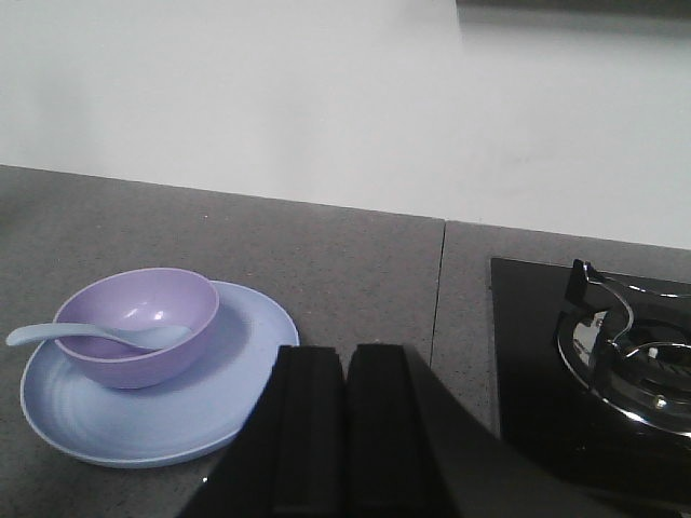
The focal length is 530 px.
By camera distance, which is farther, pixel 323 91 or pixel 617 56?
pixel 323 91

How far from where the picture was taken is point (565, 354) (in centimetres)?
50.4

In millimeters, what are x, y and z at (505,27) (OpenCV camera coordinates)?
(195, -259, 647)

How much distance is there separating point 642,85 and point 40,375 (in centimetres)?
70.2

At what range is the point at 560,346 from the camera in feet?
1.686

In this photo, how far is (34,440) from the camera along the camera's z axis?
16.29 inches

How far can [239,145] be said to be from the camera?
2.610ft

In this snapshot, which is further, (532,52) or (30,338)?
(532,52)

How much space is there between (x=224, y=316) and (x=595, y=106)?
0.509m

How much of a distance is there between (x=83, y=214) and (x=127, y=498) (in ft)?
1.595

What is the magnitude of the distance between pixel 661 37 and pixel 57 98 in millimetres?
829

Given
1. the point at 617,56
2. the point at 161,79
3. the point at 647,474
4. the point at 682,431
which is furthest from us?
the point at 161,79

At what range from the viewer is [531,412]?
1.472 feet

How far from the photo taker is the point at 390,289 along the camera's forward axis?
610mm

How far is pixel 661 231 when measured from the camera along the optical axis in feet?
2.344

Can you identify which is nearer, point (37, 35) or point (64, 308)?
point (64, 308)

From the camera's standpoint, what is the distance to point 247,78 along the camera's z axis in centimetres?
74.6

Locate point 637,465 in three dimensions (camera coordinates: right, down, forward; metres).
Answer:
(0.222, 0.168, 0.406)

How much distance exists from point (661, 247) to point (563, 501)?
2.515 feet

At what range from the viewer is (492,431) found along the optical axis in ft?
1.421

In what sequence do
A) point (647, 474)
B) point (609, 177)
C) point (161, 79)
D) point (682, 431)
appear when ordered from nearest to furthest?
point (647, 474), point (682, 431), point (609, 177), point (161, 79)

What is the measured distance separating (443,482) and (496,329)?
0.501 metres

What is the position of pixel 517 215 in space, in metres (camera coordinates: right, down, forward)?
(0.243, -0.038, 0.747)
